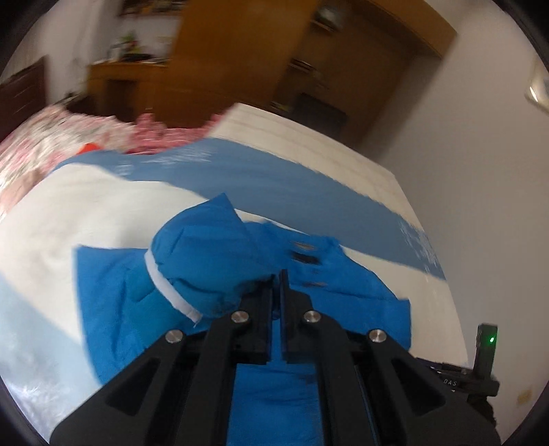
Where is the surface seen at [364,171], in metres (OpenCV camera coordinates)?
(0.427, -0.259, 0.933)

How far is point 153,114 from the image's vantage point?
1722 mm

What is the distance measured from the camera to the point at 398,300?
0.405 m

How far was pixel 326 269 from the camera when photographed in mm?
393

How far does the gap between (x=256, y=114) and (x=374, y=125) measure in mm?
2204

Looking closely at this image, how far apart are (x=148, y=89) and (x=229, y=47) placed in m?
0.928

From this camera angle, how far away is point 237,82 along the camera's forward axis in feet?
5.199

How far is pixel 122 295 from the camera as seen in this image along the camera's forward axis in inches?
8.33

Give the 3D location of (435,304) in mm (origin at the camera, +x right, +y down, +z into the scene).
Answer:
(503, 249, 491)

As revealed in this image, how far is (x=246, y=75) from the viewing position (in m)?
1.541

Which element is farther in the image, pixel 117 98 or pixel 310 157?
pixel 117 98

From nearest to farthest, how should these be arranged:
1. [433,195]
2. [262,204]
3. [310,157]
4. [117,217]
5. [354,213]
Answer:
[117,217]
[262,204]
[354,213]
[310,157]
[433,195]

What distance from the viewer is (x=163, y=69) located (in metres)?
1.402

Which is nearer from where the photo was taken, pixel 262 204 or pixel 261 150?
pixel 262 204

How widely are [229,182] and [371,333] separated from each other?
0.459 m

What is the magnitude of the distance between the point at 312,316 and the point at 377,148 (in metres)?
2.642

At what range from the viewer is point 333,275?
0.387 metres

